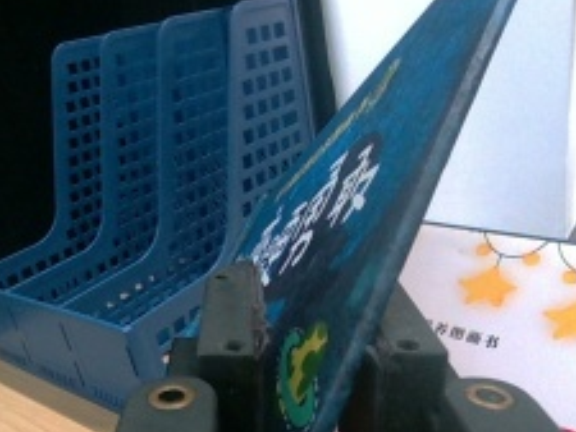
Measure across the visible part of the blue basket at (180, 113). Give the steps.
True span ~ 36.8 cm
Edge pixels: (56, 381), (220, 12)
Apparent span = sqrt((220 - 56)**2 + (381 - 12)**2) = 404 px
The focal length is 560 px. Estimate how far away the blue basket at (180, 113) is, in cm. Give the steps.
Distance = focal length * true span / apparent span = 560 * 36.8 / 404 = 51.0 cm
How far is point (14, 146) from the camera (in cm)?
126.1
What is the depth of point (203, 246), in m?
0.541
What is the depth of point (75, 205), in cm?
61.6
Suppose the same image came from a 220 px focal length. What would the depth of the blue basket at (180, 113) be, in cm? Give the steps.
Distance = focal length * true span / apparent span = 220 * 36.8 / 404 = 20.0 cm
